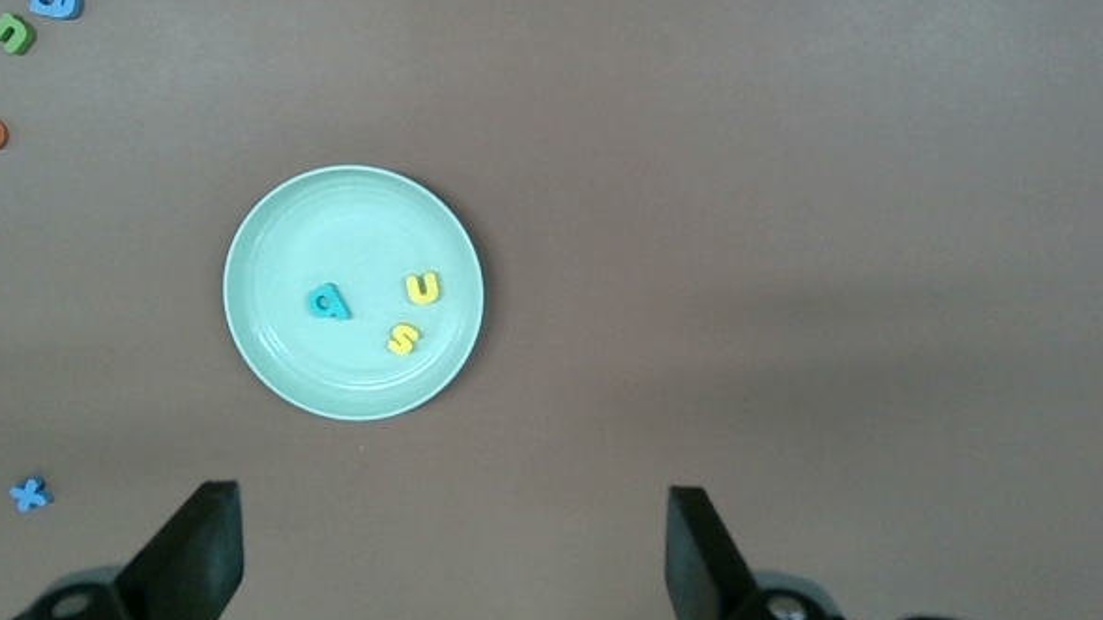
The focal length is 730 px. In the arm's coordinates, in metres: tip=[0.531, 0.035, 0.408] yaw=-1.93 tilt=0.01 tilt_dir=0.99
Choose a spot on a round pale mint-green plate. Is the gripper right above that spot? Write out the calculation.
Round pale mint-green plate: at (351, 227)
Where the gripper would land: (496, 256)
Gap right in the image: about -0.112 m
Gap up in the image: about 0.025 m
Image right, in the arm's axes = (cos(yaw), sin(yaw)) = (cos(-1.93), sin(-1.93)) = (-0.352, -0.936)
Image up, in the arm's axes = (-sin(yaw), cos(yaw)) = (0.936, -0.352)
Move = gap right * image right + gap up * image up = -0.112 * (-0.352, -0.936) + 0.025 * (0.936, -0.352) = (0.063, 0.096) m
Goal = tip + move = (0.531, 0.035) + (0.063, 0.096) = (0.594, 0.131) m
Length of the move = sqrt(0.063^2 + 0.096^2) = 0.115 m
Lined up (within 0.02 m)? 0.115 >= 0.02, so no
